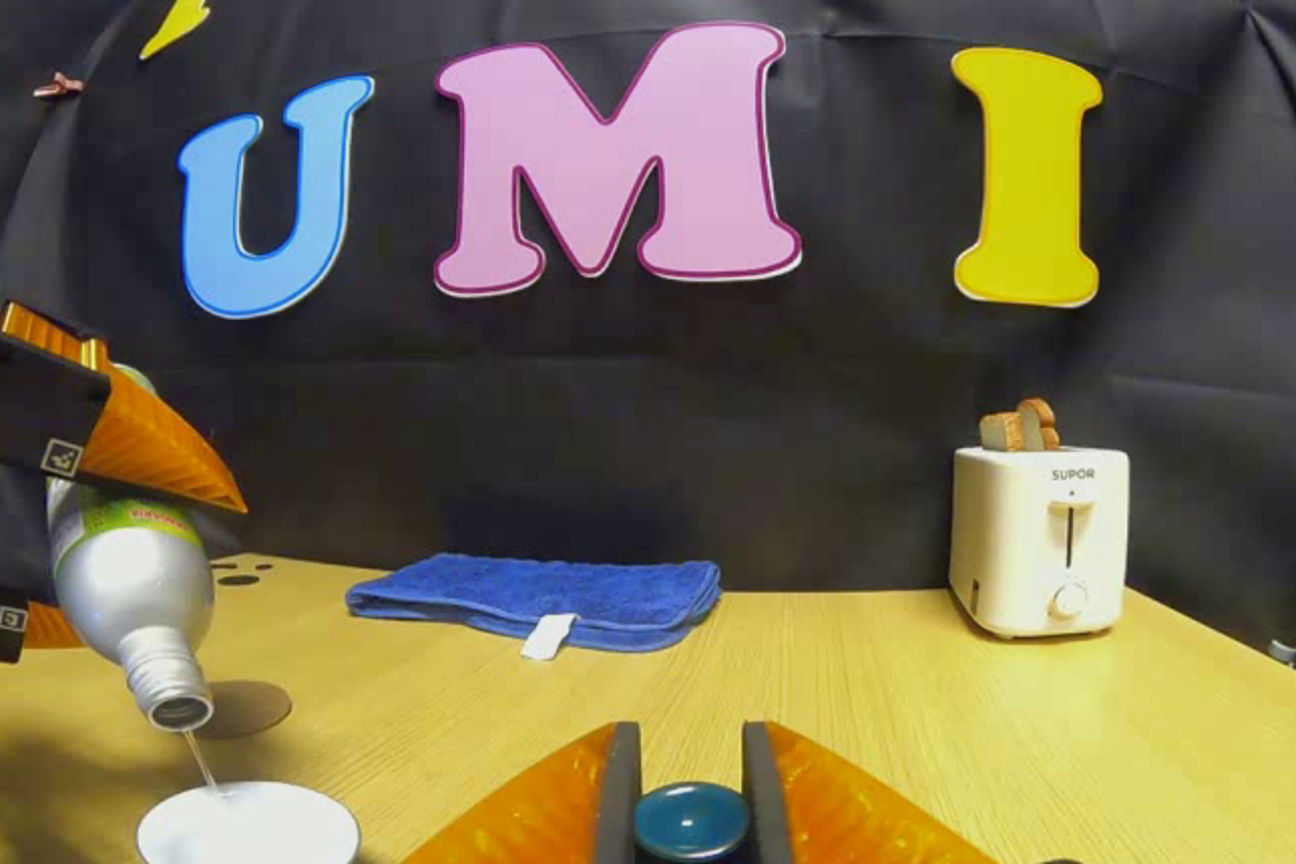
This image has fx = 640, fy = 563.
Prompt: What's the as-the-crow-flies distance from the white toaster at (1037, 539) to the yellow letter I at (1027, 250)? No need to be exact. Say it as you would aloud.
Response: three hundred twenty-nine millimetres

